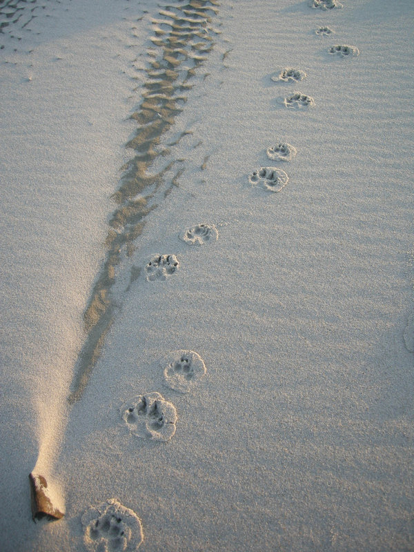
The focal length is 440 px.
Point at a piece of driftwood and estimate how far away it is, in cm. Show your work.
Position in the image: (42, 499)
Edge pixels: (32, 472), (50, 519)
Size in the image = sqrt((50 - 32)**2 + (519 - 472)**2) = 50 px
Physical size ~ 7.5 cm
Depth = focal length * physical size / size in the image = 440 * 7.5 / 50 = 66.0 cm
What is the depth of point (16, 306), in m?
0.876
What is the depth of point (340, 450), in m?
0.700
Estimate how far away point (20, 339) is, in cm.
83.2
